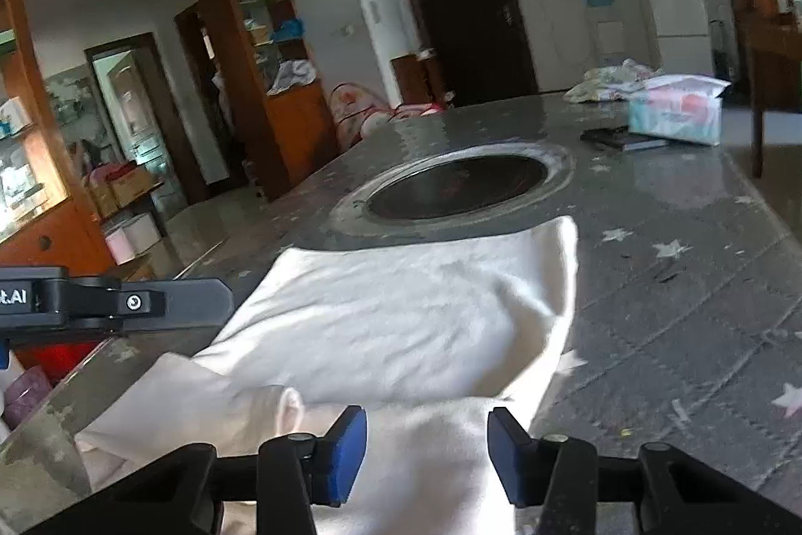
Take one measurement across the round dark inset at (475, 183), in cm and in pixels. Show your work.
Real size: about 22.8 cm
Opposite edges: (367, 206), (547, 168)
Apparent size = sqrt((547 - 367)^2 + (206 - 168)^2) = 184 px
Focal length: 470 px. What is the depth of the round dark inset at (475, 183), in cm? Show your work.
Distance from the camera = focal length * real size / apparent size = 470 * 22.8 / 184 = 58.2 cm
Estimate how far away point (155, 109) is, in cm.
404.0
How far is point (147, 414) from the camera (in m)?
0.262
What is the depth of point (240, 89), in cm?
302.1
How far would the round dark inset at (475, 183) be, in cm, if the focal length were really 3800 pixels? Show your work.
Distance from the camera = focal length * real size / apparent size = 3800 * 22.8 / 184 = 470.9 cm
